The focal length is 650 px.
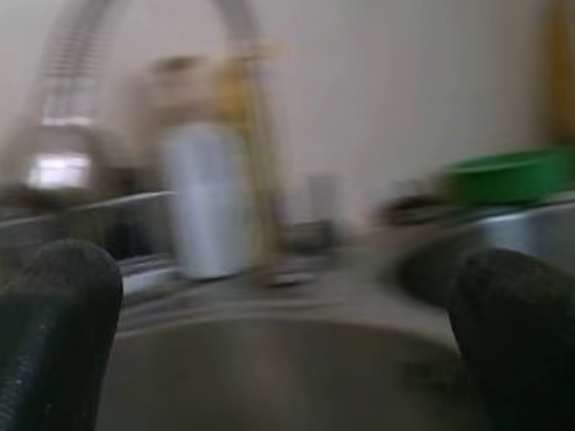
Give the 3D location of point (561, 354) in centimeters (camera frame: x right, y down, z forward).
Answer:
(3.0, 1.5, 7.3)

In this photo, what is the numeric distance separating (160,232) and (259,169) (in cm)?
9.4

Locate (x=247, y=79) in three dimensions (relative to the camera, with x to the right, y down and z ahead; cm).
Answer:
(-3.4, -11.1, 52.2)

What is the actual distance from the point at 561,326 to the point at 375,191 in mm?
614

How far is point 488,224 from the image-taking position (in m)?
0.60

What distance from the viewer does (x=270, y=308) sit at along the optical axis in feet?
1.42

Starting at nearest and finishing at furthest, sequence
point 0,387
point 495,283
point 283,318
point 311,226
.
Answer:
point 0,387
point 495,283
point 283,318
point 311,226

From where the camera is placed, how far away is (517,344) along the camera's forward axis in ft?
0.28

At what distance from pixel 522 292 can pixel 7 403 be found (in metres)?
0.06

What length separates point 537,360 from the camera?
7.8cm

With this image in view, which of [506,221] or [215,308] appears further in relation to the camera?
[506,221]

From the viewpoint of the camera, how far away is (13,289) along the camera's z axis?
0.250 ft

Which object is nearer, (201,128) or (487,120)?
(201,128)

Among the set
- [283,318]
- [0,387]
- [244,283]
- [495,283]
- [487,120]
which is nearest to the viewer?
[0,387]

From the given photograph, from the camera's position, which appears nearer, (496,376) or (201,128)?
(496,376)

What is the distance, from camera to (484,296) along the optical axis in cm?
9.3

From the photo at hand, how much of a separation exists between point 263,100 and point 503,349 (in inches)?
18.02

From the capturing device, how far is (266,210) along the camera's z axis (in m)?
0.51

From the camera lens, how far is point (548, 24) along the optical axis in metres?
0.84

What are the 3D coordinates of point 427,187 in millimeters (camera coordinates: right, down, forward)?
(156, -32, 735)

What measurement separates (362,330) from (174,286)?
171 mm

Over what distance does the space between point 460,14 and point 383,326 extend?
525 mm

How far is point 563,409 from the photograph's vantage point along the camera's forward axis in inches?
2.89
